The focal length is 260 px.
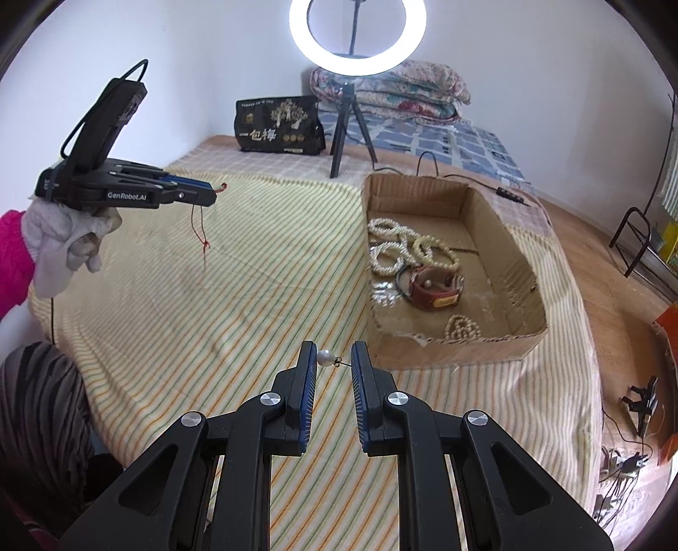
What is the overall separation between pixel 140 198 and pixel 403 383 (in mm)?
260

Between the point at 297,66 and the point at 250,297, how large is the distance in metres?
1.21

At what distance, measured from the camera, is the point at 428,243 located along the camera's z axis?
313mm

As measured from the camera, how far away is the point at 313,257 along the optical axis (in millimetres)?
310

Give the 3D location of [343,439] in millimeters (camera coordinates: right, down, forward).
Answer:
(7, 120, 173)

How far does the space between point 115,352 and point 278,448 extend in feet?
0.90

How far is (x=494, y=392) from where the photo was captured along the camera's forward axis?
19.1cm

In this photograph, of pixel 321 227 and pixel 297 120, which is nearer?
pixel 321 227

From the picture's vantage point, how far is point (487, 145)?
89.6 centimetres

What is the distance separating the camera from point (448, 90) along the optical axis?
79.9cm

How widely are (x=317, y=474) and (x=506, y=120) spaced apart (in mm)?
1814

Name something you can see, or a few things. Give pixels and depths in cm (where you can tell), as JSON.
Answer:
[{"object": "ring light", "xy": [357, 31]}, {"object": "round pearl earring", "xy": [325, 357], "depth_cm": 12.8}, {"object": "corrugated cardboard box", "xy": [458, 347], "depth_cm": 17.0}]

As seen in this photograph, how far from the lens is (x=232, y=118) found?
731mm

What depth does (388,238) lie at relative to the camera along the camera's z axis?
32.4 cm

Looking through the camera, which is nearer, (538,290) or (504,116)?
(538,290)

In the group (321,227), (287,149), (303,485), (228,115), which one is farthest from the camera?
(228,115)

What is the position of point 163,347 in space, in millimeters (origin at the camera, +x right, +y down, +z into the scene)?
(-175, 67, 221)

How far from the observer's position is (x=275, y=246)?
1.063 feet
